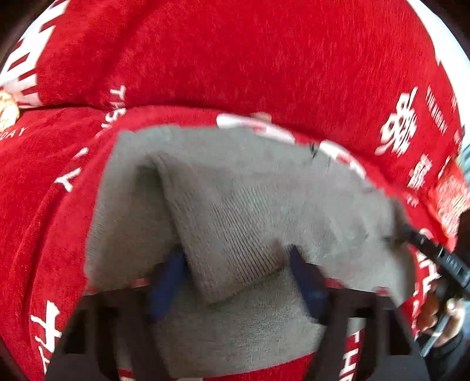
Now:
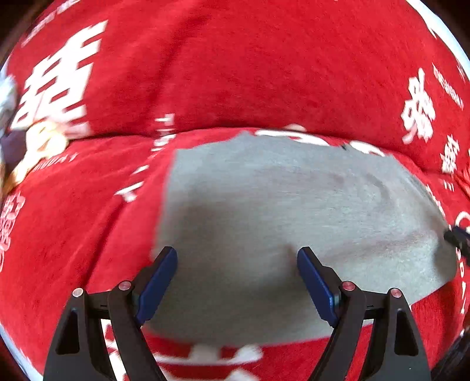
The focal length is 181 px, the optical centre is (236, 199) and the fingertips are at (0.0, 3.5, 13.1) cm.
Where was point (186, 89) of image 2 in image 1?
[146, 59]
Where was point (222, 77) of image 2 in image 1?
[190, 50]
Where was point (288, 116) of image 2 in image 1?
[256, 104]
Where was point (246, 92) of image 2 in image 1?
[214, 70]
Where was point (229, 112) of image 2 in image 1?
[189, 90]
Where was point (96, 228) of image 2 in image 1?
[35, 222]
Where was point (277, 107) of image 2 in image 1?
[246, 93]
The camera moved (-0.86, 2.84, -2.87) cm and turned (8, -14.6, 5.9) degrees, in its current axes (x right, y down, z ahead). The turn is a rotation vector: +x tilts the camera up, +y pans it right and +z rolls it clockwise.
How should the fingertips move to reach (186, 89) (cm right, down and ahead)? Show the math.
Match in image 1: (146, 59)
Lens distortion: too large to triangulate
Depth by eye ≈ 24.9 cm
Right of the camera ≈ -8.3 cm
Down from the camera ≈ -18.3 cm
From the fingertips = (right, down, depth) - fingertips = (-8.3, -18.3, 24.9) - (0.0, 3.5, 13.1) = (-8.3, -21.8, 11.8) cm
Between the fingers? no
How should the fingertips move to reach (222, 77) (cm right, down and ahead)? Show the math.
Match in image 1: (190, 50)
Lens distortion: too large to triangulate
Depth by eye ≈ 23.4 cm
Right of the camera ≈ -2.2 cm
Down from the camera ≈ -19.0 cm
From the fingertips = (right, down, depth) - fingertips = (-2.2, -19.0, 23.4) - (0.0, 3.5, 13.1) = (-2.2, -22.5, 10.3) cm
Between the fingers? no
